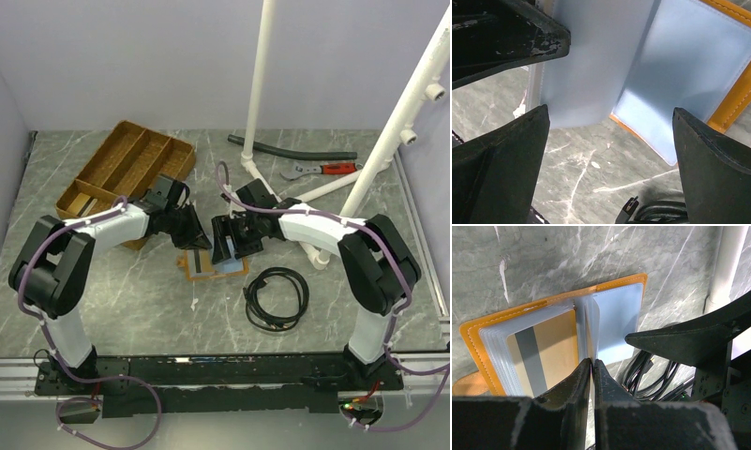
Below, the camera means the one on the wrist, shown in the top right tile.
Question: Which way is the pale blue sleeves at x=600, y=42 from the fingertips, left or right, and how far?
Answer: left: 0.004 m

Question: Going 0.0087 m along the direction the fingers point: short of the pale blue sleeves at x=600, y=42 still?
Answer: yes

